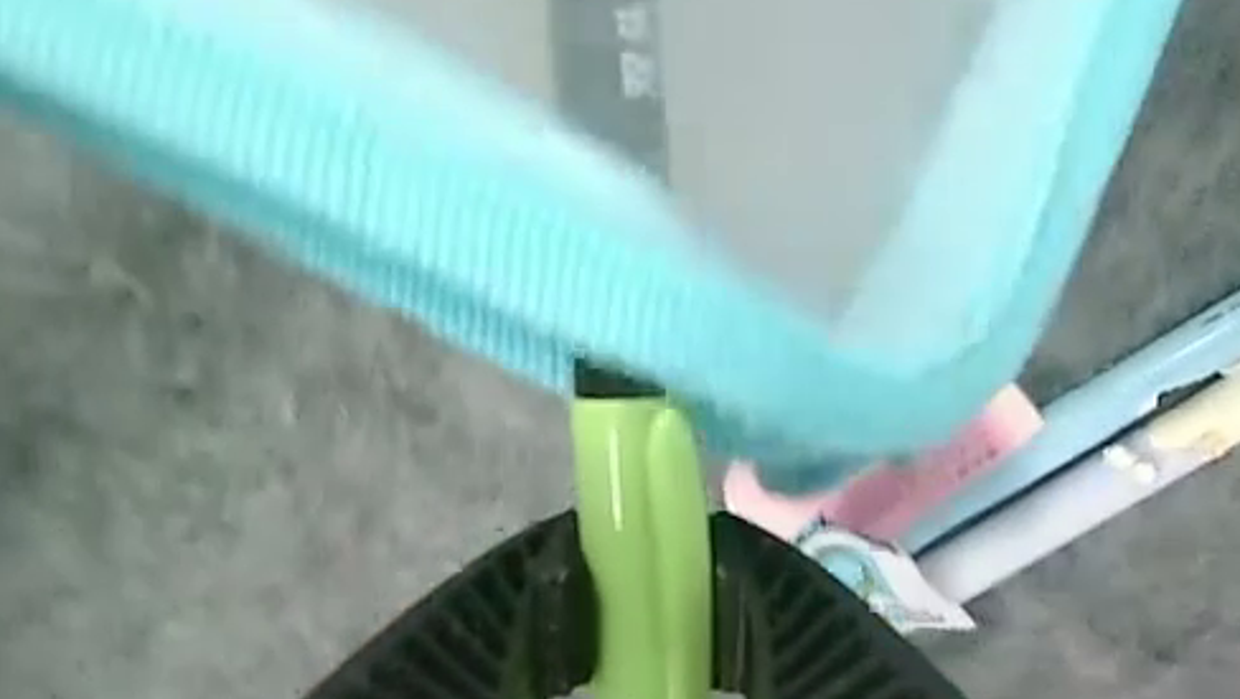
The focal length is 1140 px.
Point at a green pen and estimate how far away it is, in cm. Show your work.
Pixel: (644, 601)
Edges: (597, 601), (709, 594)
Size in the image = √((709 − 597)² + (601 − 594)²) = 112 px
True size ≈ 1.2 cm
Depth = focal length × true size ÷ size in the image = 1140 × 1.2 ÷ 112 = 12.2 cm
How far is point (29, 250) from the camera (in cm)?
21.5
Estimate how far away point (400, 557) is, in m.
0.240
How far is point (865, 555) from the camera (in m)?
0.222
